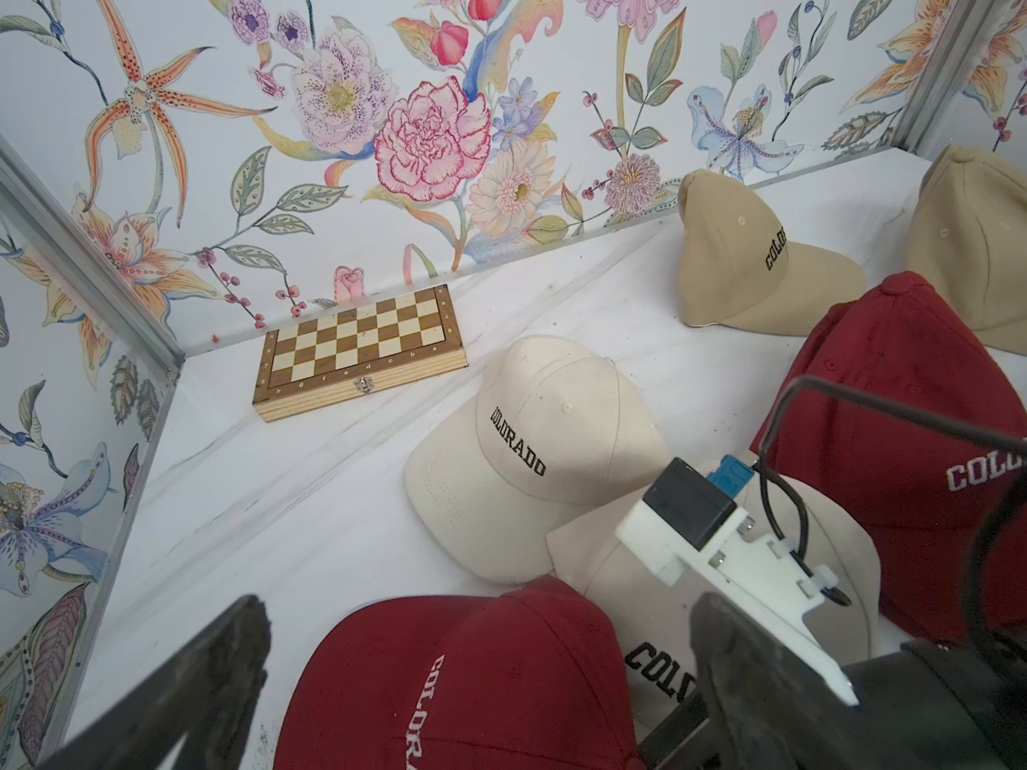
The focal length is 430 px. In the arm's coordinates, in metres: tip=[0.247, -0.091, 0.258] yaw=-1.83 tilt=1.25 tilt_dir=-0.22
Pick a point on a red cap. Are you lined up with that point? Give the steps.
Red cap: at (468, 683)
Where the gripper would land if lowered straight down: (528, 730)
Error right in the image ≈ -0.031 m
Error up in the image ≈ 0.021 m
Image right, in the arm's axes = (cos(yaw), sin(yaw)) = (cos(-1.83), sin(-1.83)) = (-0.256, -0.967)
Image up, in the arm's axes = (-sin(yaw), cos(yaw)) = (0.967, -0.256)
Move = error right × image right + error up × image up = -0.031 × (-0.256, -0.967) + 0.021 × (0.967, -0.256) = (0.028, 0.025) m
New position = tip + move = (0.247, -0.091) + (0.028, 0.025) = (0.275, -0.066) m
Length of the move = √(0.028² + 0.025²) = 0.038 m
Lined up (within 0.02 m)? 0.038 ≥ 0.02, so no
